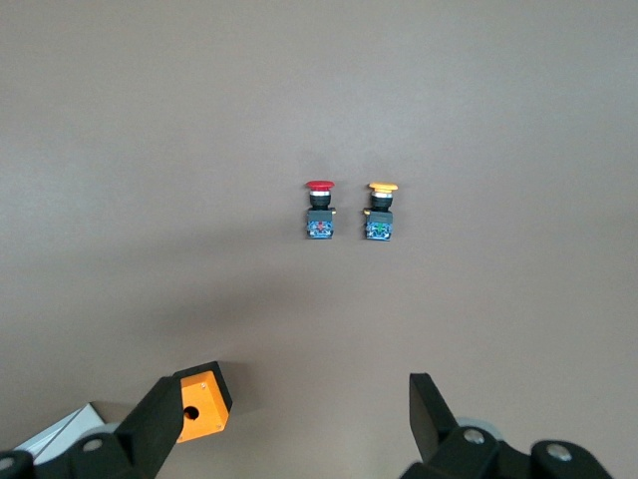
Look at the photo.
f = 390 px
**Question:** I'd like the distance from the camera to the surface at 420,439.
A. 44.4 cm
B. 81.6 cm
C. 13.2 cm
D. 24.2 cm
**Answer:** C. 13.2 cm

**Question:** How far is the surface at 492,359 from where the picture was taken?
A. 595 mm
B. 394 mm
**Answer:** A. 595 mm

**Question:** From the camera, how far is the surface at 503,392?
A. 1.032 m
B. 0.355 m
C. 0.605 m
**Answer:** C. 0.605 m

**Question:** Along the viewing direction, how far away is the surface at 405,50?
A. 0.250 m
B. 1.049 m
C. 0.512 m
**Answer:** C. 0.512 m

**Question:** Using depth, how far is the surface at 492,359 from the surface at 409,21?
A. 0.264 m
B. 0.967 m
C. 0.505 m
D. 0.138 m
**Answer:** C. 0.505 m

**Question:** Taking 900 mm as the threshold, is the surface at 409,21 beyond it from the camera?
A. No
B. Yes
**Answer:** A. No

